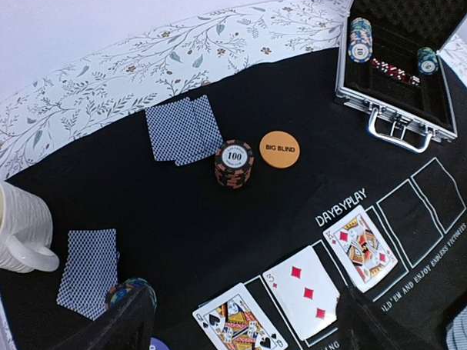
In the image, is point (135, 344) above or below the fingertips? In the image, point (135, 344) is below the fingertips.
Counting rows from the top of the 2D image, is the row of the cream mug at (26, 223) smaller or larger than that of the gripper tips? The row number is smaller for the cream mug at (26, 223).
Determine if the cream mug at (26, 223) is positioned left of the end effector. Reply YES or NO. YES
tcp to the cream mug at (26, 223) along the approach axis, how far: About 9.8 centimetres, forward only.
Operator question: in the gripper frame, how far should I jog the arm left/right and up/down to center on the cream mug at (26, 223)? It's 22.8 centimetres to the left and 5.2 centimetres down.
